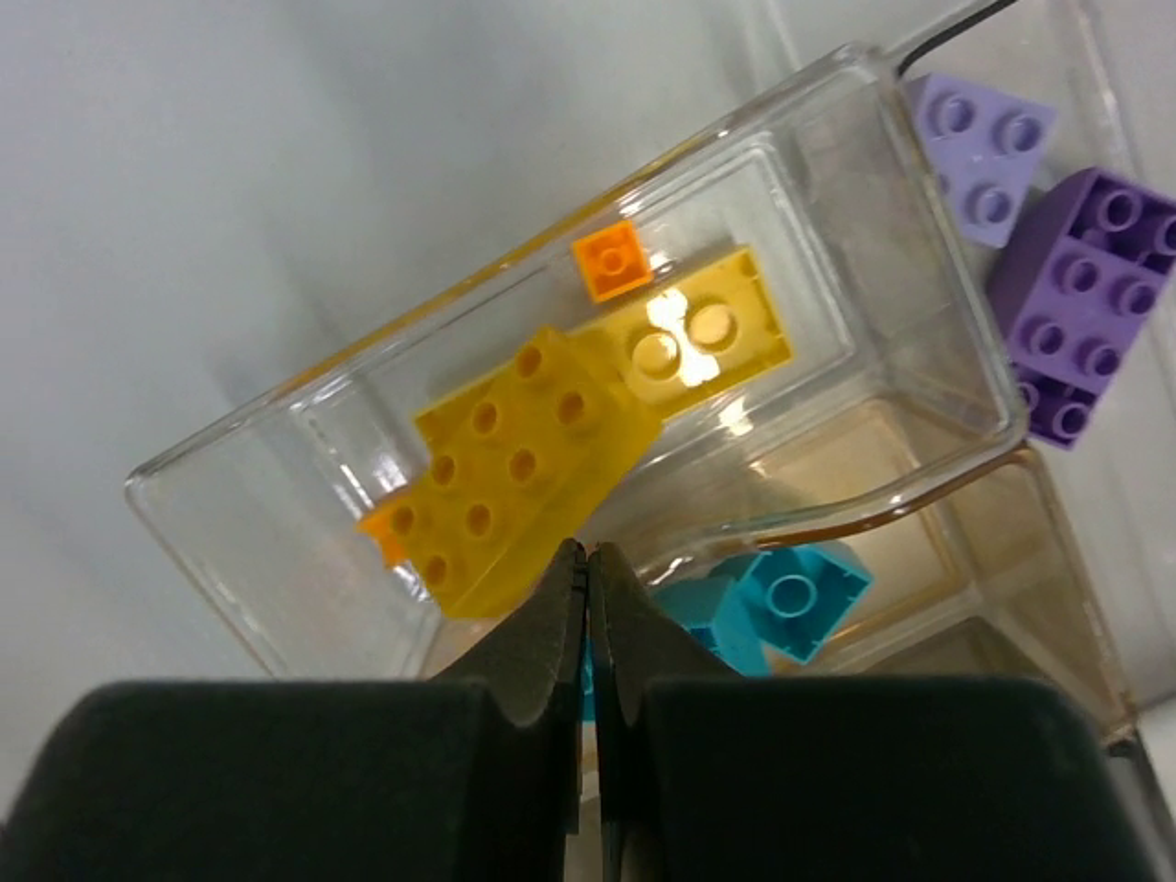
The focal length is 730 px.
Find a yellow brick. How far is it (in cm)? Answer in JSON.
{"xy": [557, 430], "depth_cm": 16.7}
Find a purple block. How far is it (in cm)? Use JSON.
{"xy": [982, 133], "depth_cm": 16.1}
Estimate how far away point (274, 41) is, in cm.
17.1
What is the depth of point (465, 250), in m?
0.187
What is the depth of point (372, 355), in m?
0.195
